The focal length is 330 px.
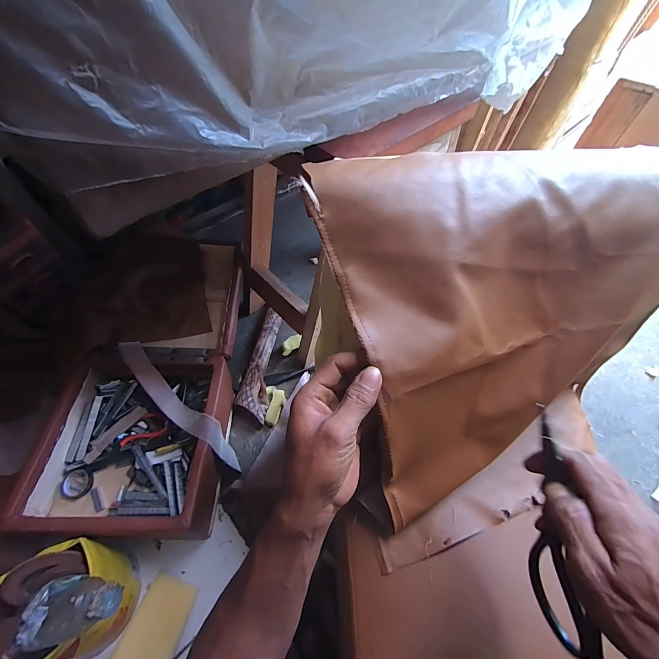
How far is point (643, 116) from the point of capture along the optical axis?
3.110 feet

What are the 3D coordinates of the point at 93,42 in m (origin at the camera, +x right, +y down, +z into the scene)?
(-0.165, -0.200, 0.233)

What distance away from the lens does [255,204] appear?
0.65 meters

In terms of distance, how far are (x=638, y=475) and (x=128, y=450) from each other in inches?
39.85

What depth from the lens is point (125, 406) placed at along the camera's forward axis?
0.64 m

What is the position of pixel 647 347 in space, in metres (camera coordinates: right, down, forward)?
(0.828, 0.046, 0.869)

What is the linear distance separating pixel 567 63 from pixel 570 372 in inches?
50.94

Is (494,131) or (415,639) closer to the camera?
(415,639)

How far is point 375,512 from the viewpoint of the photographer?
1.247 ft

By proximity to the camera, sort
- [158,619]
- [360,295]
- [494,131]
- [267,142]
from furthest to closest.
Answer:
[494,131] → [158,619] → [267,142] → [360,295]

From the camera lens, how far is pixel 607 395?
790mm

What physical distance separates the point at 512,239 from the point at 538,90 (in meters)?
1.26

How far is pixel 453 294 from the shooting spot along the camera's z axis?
0.976ft

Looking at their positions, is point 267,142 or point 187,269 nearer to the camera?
point 267,142

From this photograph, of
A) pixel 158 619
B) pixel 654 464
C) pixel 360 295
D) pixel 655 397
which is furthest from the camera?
pixel 655 397

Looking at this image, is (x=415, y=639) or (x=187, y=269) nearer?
(x=415, y=639)

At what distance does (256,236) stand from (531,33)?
0.59 m

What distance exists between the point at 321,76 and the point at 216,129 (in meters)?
0.15

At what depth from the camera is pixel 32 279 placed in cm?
67.3

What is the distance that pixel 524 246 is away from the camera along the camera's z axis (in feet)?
1.01

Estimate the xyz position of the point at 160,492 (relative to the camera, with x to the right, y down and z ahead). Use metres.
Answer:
(-0.287, 0.276, 0.567)

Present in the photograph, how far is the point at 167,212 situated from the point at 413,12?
0.85 meters

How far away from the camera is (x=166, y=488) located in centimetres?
56.9
